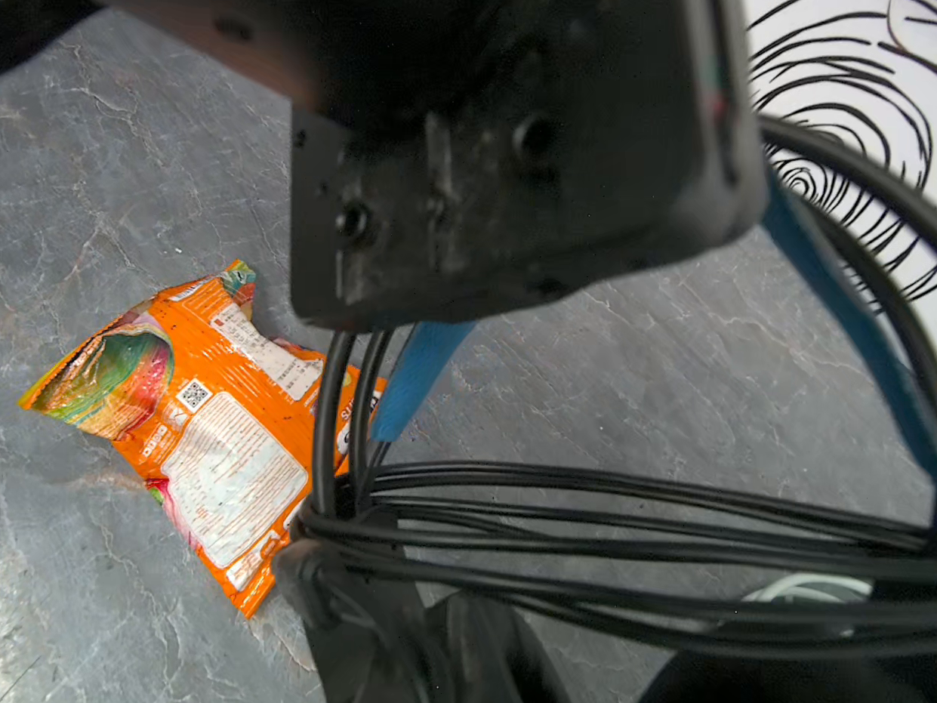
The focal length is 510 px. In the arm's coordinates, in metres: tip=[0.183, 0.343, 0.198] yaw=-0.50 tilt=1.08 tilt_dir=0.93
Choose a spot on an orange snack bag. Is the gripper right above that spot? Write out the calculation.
Orange snack bag: at (176, 384)
Spot straight below the gripper: (428, 625)
Gap right in the picture: about -0.089 m
Gap up in the picture: about 0.107 m
Picture right, in the arm's axes = (cos(yaw), sin(yaw)) = (cos(-0.50), sin(-0.50)) = (0.878, -0.479)
Picture up, in the arm's axes = (-sin(yaw), cos(yaw)) = (0.479, 0.878)
Move = gap right * picture right + gap up * picture up = -0.089 * (0.878, -0.479) + 0.107 * (0.479, 0.878) = (-0.027, 0.137) m
Target = tip + move = (0.183, 0.343) + (-0.027, 0.137) = (0.156, 0.480) m
Length of the move = sqrt((-0.027)^2 + 0.137^2) = 0.140 m
Lined up (within 0.02 m)? 0.140 >= 0.02, so no
